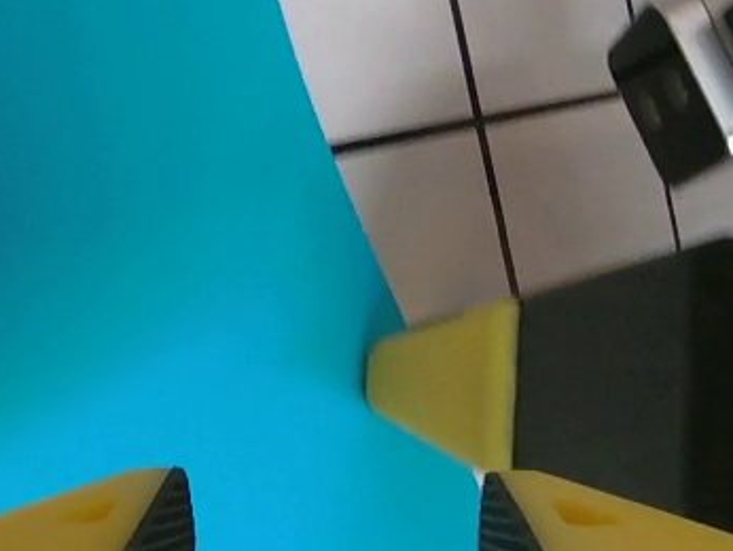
how far away is the sheet at (98,219) from the camera in this shot
[inches]
6.2 inches
How far does the camera sit from the surface at (242,9)? [inches]
7.2 inches
Work out how far the surface at (441,499) is from the camera's viewpoint. [inches]
8.6 inches
